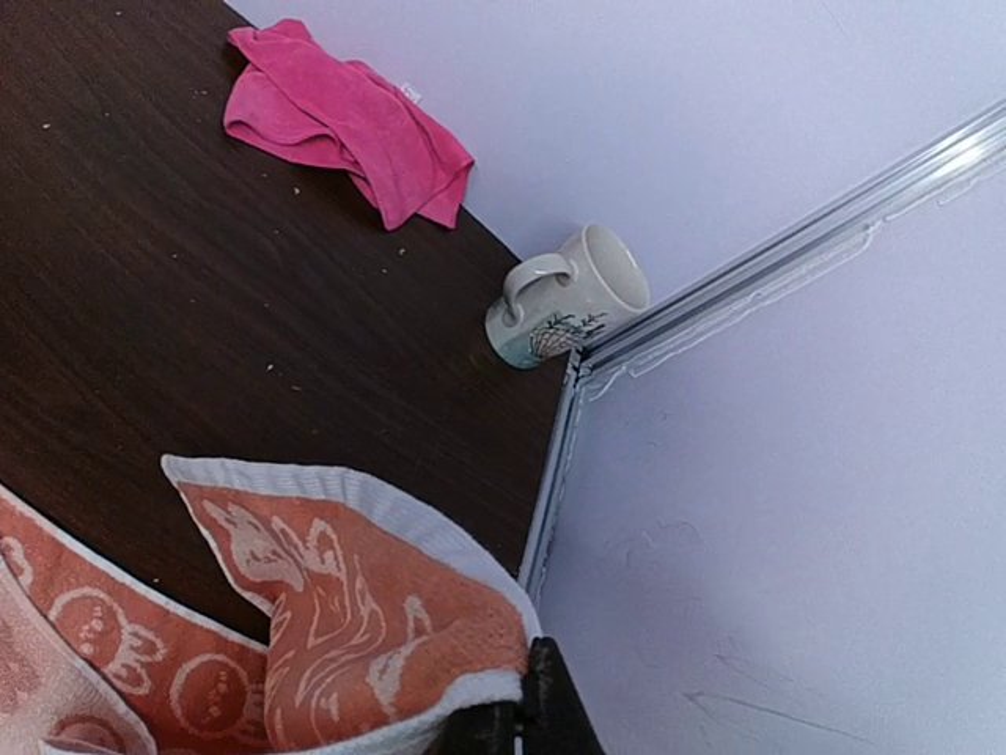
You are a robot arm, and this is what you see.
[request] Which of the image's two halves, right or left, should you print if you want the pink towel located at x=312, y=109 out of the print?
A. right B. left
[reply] A
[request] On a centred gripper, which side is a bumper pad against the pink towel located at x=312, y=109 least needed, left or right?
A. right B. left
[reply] A
